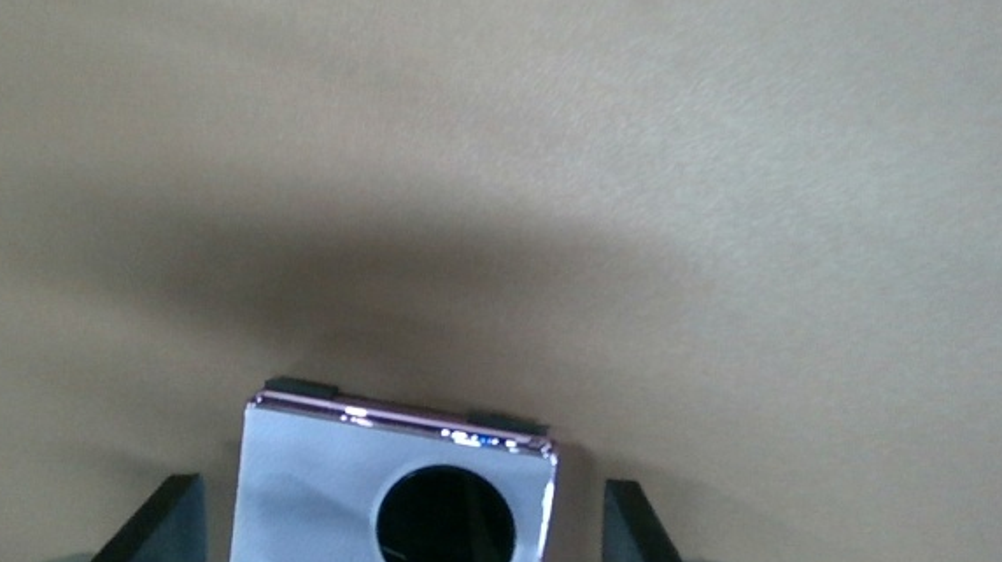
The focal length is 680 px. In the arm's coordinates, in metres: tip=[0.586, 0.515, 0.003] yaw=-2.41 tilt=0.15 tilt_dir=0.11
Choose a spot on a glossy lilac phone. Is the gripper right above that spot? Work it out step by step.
Glossy lilac phone: pixel (395, 536)
Spot straight below the gripper: (410, 494)
Offset right in the image ≈ -0.002 m
Offset up in the image ≈ -0.005 m
Image right, in the arm's axes = (cos(yaw), sin(yaw)) = (cos(-2.41), sin(-2.41)) = (-0.744, -0.668)
Image up, in the arm's axes = (-sin(yaw), cos(yaw)) = (0.668, -0.744)
Move = offset right · image right + offset up · image up = -0.002 · (-0.744, -0.668) + (-0.005) · (0.668, -0.744) = (-0.002, 0.005) m
New position = tip + move = (0.586, 0.515) + (-0.002, 0.005) = (0.584, 0.520) m
Distance to move = √((-0.002)² + 0.005²) = 0.005 m
Lined up (within 0.02 m)? 0.005 < 0.02, so yes
